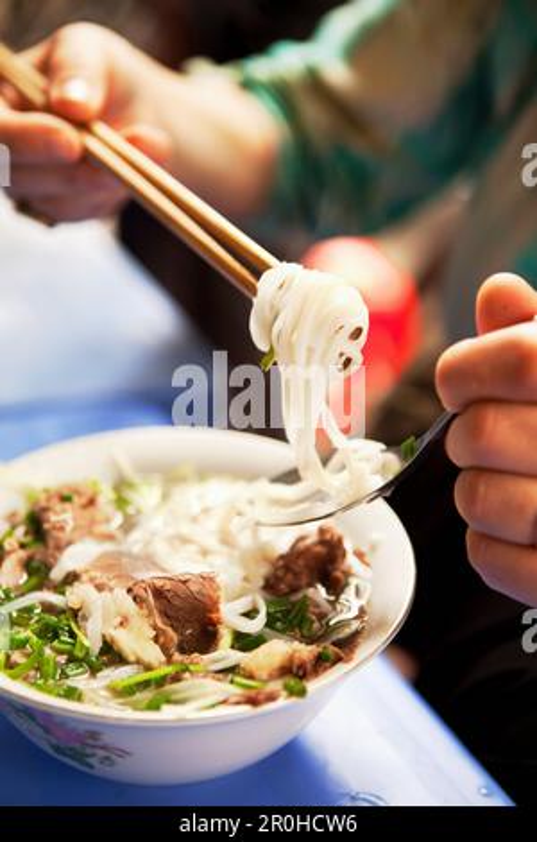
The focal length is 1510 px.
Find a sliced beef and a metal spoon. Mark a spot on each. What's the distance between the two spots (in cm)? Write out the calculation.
Sliced beef: at (181, 611), depth ≈ 60.2 cm
Metal spoon: at (380, 491), depth ≈ 59.9 cm
Difference across the image ≈ 9.3 cm
Depth difference = 60.2 - 59.9 = 0.3 cm
Distance = √(difference across the image² + depth difference²) = √(9.3² + 0.3²) = 9.3 cm
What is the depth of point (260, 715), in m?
0.572
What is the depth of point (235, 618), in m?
0.619
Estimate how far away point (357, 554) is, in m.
0.663
